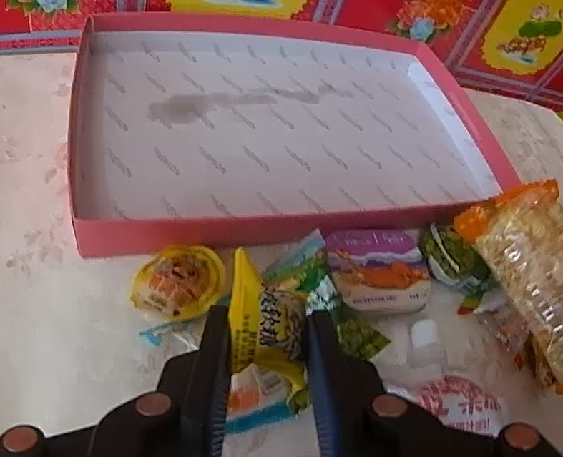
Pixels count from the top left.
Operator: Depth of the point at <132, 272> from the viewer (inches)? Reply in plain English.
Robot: I'd say 7.9 in.
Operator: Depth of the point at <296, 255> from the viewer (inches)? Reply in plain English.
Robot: I'd say 7.9 in.
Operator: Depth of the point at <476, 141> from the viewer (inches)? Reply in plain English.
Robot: I'd say 12.3 in.
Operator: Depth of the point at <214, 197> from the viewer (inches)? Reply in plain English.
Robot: I'd say 9.3 in.
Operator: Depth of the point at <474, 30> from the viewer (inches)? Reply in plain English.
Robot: I'd say 13.7 in.
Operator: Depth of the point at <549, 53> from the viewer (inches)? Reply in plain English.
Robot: I'd say 15.2 in.
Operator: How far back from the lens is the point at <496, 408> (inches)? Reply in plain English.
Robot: Close to 7.0 in.
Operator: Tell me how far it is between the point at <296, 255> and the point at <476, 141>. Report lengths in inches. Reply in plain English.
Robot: Straight line: 7.9 in.
